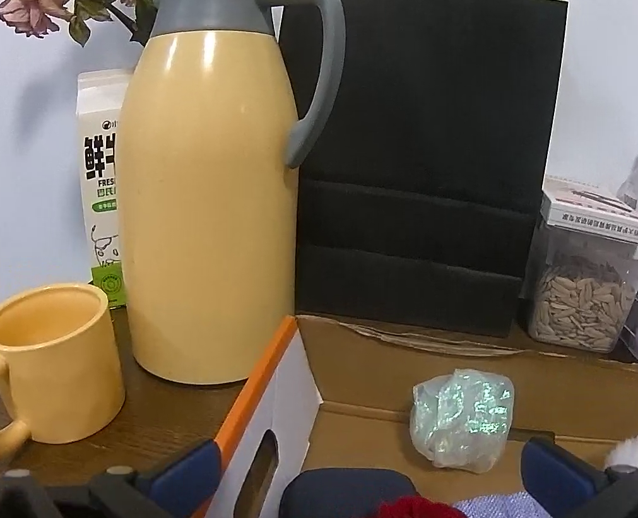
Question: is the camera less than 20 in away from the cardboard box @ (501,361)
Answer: yes

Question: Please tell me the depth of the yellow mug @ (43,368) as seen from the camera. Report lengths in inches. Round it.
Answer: About 10 in from the camera.

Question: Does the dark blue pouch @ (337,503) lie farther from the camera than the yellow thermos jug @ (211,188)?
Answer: no

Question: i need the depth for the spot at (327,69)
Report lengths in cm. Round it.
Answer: It's roughly 28 cm from the lens.

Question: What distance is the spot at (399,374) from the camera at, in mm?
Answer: Around 301 mm.

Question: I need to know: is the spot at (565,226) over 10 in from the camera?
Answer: yes

